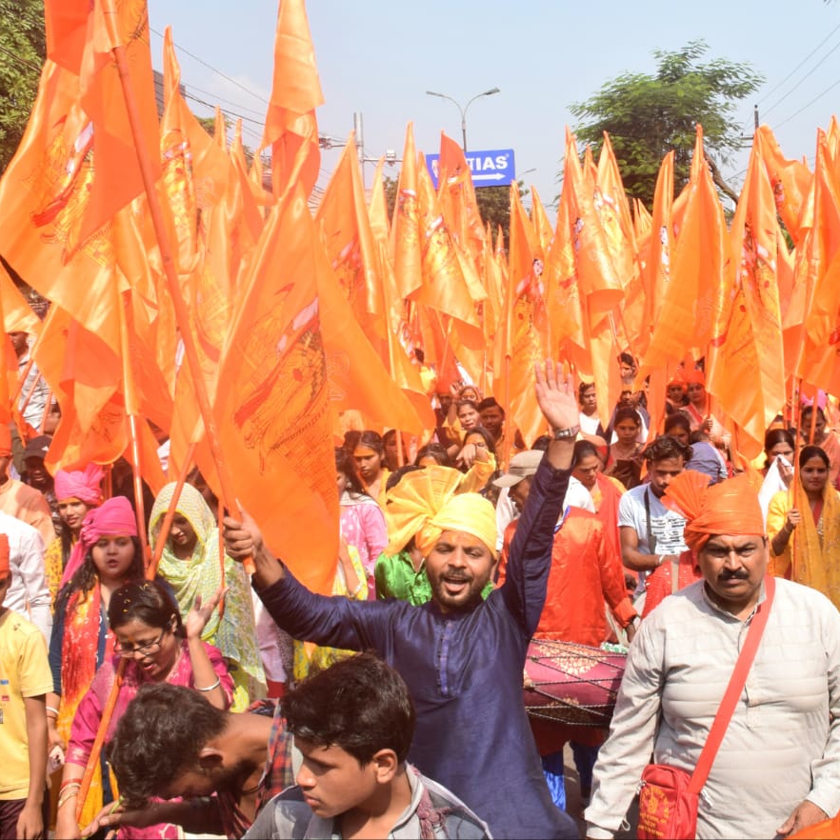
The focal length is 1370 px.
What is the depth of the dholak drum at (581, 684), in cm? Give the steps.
Edges: (523, 684), (620, 684)
True size: about 31.8 cm
Size in pixels = 620 - 523 = 97 px
Depth = focal length * true size / size in pixels = 1370 * 31.8 / 97 = 449.1 cm
